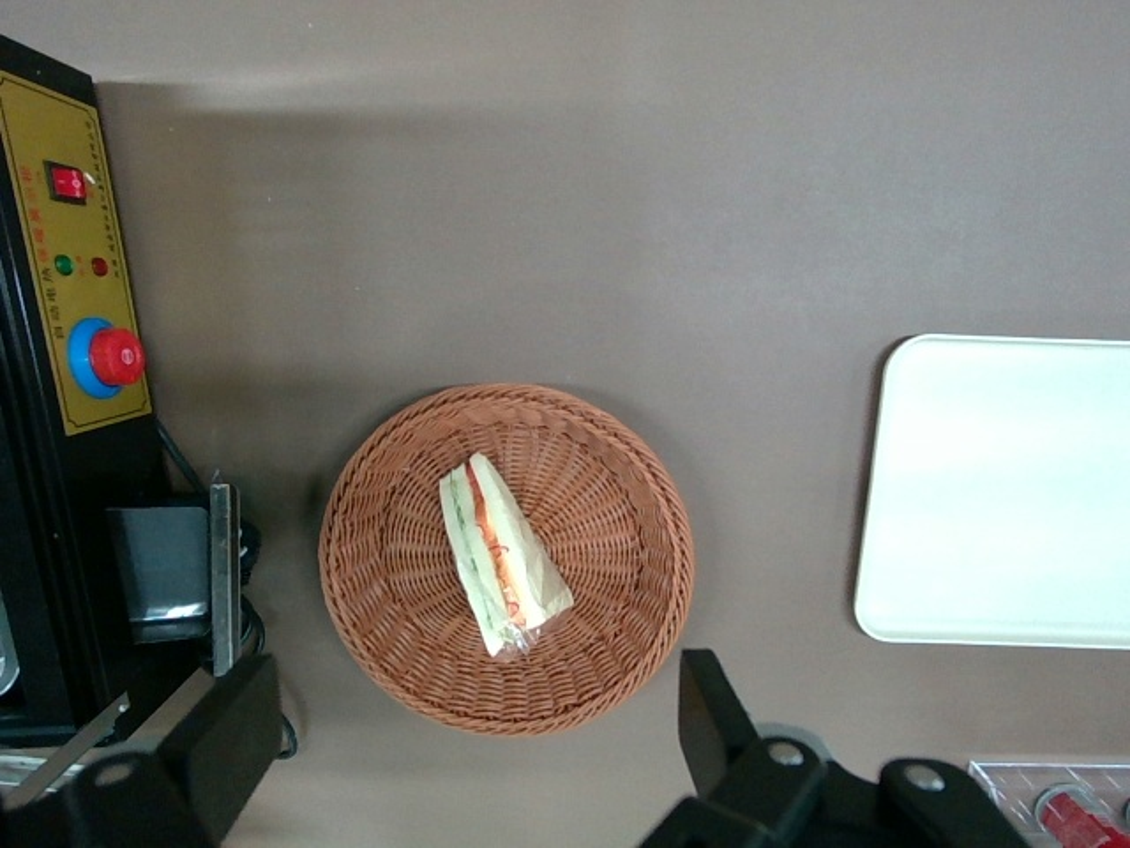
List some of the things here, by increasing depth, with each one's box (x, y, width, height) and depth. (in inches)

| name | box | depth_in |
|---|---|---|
| black yellow control box | [0, 37, 198, 709] | 18.8 |
| wrapped sandwich | [440, 454, 134, 203] | 18.9 |
| brown wicker basket | [320, 385, 374, 350] | 22.3 |
| white rectangular tray | [855, 336, 275, 312] | 22.6 |

